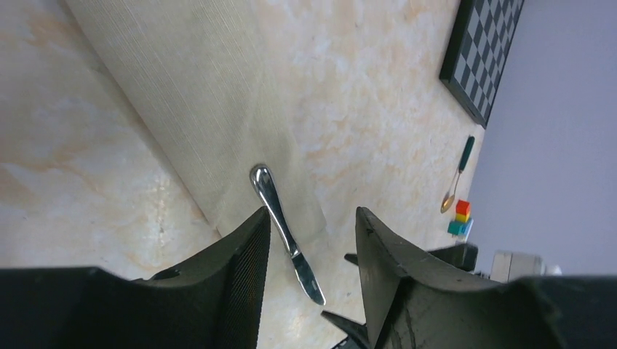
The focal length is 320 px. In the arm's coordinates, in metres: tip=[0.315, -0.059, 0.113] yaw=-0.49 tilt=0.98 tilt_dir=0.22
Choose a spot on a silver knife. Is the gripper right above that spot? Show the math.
Silver knife: pixel (262, 179)
Where the gripper would land: (223, 181)
Gap right in the image ≈ 0.040 m
Gap up in the image ≈ -0.011 m
Image right, in the arm's axes = (cos(yaw), sin(yaw)) = (cos(-0.49), sin(-0.49)) = (0.882, -0.471)
Image up, in the arm's axes = (-sin(yaw), cos(yaw)) = (0.471, 0.882)
Move = gap right · image right + gap up · image up = 0.040 · (0.882, -0.471) + (-0.011) · (0.471, 0.882) = (0.030, -0.029) m
New position = tip + move = (0.315, -0.059) + (0.030, -0.029) = (0.345, -0.088) m
Distance to move = √(0.030² + (-0.029)²) = 0.042 m
Lined up (within 0.02 m)? 0.042 ≥ 0.02, so no
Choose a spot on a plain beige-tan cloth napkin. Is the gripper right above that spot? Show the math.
Plain beige-tan cloth napkin: pixel (178, 47)
Where the gripper would land: (223, 181)
Gap right in the image ≈ -0.020 m
Gap up in the image ≈ 0.076 m
Image right, in the arm's axes = (cos(yaw), sin(yaw)) = (cos(-0.49), sin(-0.49)) = (0.882, -0.471)
Image up, in the arm's axes = (-sin(yaw), cos(yaw)) = (0.471, 0.882)
Move = gap right · image right + gap up · image up = -0.020 · (0.882, -0.471) + 0.076 · (0.471, 0.882) = (0.018, 0.076) m
New position = tip + move = (0.315, -0.059) + (0.018, 0.076) = (0.333, 0.017) m
Distance to move = √(0.018² + 0.076²) = 0.078 m
Lined up (within 0.02 m)? 0.078 ≥ 0.02, so no
